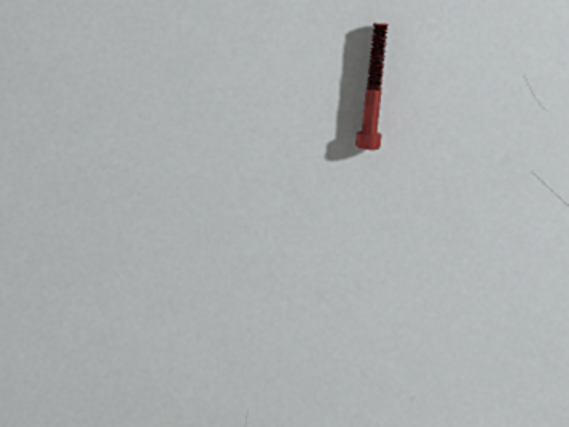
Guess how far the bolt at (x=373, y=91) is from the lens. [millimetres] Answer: 344 mm
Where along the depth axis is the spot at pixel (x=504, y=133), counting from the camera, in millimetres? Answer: 356 mm
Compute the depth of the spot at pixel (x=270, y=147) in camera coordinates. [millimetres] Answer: 356 mm
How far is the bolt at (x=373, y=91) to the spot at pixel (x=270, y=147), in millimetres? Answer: 44 mm
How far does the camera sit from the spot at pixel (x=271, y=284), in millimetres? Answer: 371 mm
